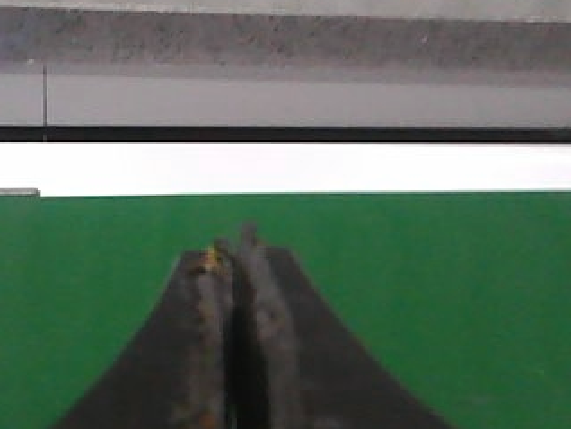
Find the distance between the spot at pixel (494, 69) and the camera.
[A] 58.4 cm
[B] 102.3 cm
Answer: [A] 58.4 cm
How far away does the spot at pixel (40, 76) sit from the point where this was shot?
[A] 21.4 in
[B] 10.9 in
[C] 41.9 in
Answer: [A] 21.4 in
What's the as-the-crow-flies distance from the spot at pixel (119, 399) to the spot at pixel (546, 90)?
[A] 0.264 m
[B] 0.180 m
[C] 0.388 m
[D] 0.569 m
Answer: [D] 0.569 m
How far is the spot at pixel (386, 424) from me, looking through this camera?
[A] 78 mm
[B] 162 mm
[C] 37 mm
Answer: [A] 78 mm
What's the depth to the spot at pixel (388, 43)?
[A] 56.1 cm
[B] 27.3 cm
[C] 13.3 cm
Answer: [A] 56.1 cm
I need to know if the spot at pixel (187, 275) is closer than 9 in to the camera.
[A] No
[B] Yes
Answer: [B] Yes
